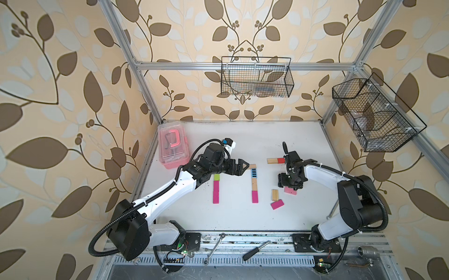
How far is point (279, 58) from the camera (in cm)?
91.8
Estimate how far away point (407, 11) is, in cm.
70.1
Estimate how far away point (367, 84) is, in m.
0.827
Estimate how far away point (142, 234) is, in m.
0.413
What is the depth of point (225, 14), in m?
0.767
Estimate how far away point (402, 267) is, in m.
0.690
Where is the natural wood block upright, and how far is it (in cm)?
(254, 180), 93.5 cm
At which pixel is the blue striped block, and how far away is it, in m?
(254, 172), 0.956 m
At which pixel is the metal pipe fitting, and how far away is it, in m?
(366, 251), 0.694 m
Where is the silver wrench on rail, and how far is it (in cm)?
(205, 261), 70.2 cm
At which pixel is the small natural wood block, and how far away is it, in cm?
(274, 192), 88.6 cm
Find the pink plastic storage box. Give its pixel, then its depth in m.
(173, 150), 0.969 m
